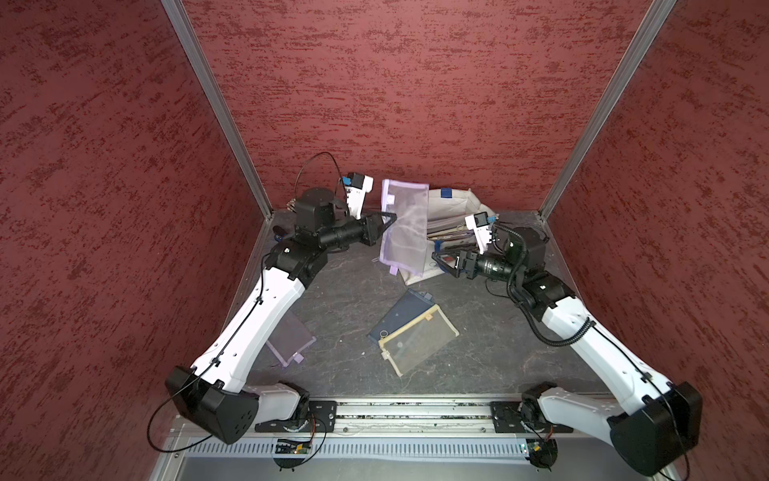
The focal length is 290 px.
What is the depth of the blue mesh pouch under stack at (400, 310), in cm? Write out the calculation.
Edge pixels: (370, 328), (429, 292)
True span ≈ 22.7 cm
Span in the image = √((429 − 370)² + (328 − 292)²) = 69 px
Distance = focal length × true span / span in the image = 290 × 22.7 / 69 = 95.4 cm
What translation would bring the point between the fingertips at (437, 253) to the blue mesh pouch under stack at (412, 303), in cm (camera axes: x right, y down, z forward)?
-4.6, 17.9, 25.3
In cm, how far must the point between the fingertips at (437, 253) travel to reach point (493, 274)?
14.1
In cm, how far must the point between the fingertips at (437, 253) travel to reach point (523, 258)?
21.0
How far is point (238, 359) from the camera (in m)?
0.405
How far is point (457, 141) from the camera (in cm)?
100.5
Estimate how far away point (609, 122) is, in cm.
90.8
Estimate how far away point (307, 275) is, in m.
0.496
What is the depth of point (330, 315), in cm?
94.7
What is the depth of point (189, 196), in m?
0.795
